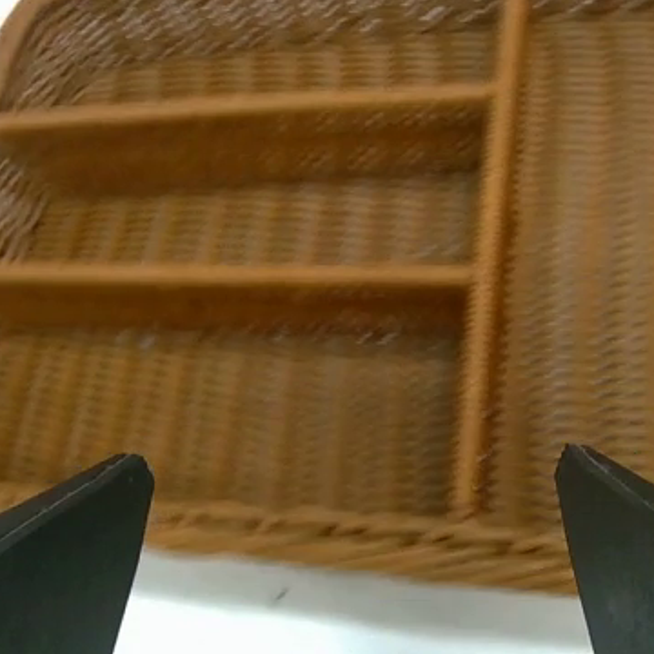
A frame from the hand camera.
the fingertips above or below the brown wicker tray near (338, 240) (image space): below
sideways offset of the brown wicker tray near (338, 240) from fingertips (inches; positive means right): -0.4
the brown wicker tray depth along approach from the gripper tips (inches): 7.0
